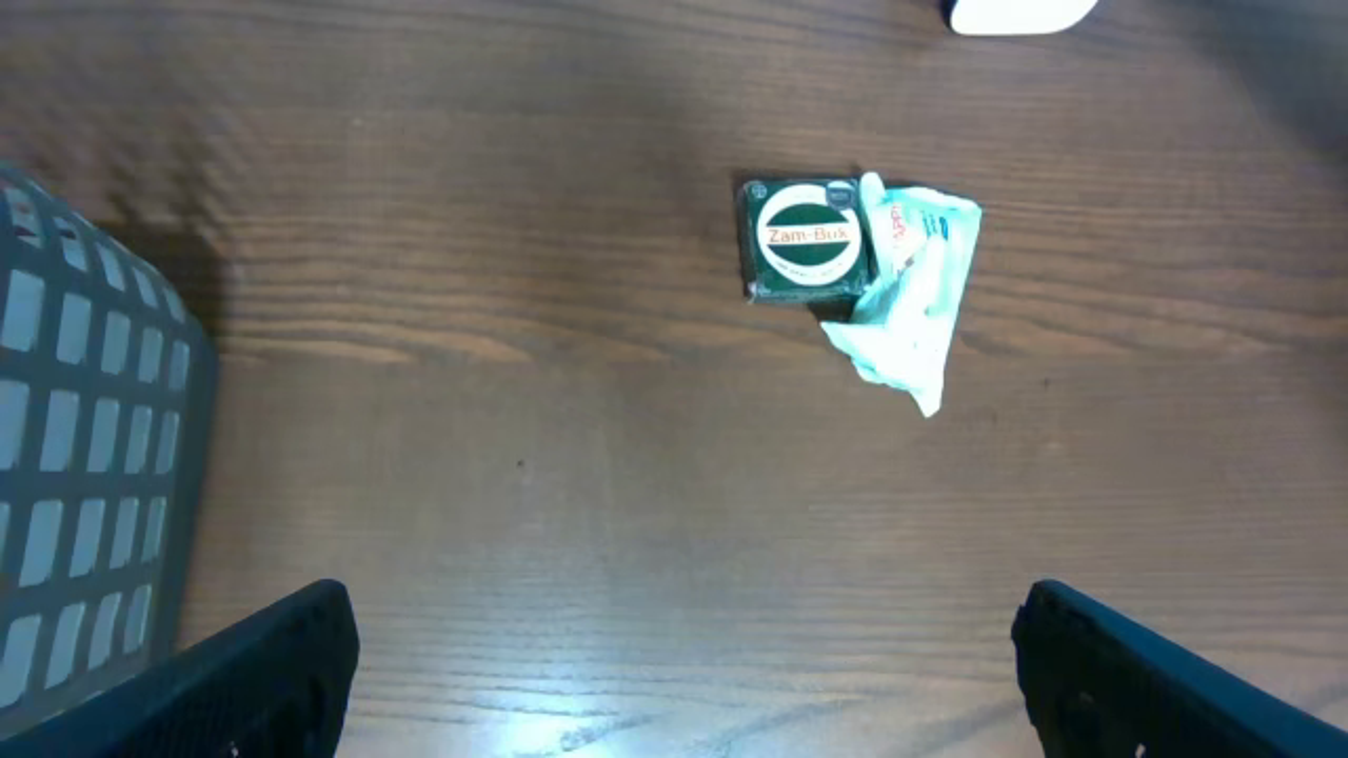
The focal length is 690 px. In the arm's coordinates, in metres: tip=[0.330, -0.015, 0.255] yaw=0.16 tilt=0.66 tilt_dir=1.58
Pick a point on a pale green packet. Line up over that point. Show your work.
Pale green packet: pixel (896, 337)
Going straight down, the gripper lands at: (620, 543)
Gap right in the picture: about 0.136 m
Gap up in the picture: about 0.103 m
Picture right, in the arm's axes = (cos(yaw), sin(yaw)) = (cos(0.16), sin(0.16)) = (0.987, 0.159)
Picture up, in the arm's axes = (-sin(yaw), cos(yaw)) = (-0.159, 0.987)
Move = gap right * picture right + gap up * picture up = 0.136 * (0.987, 0.159) + 0.103 * (-0.159, 0.987) = (0.118, 0.123) m
Target = tip + move = (0.330, -0.015) + (0.118, 0.123) = (0.448, 0.108) m
Distance to move = sqrt(0.118^2 + 0.123^2) = 0.170 m
Lined up before moving (within 0.02 m)? 0.170 >= 0.02, so no
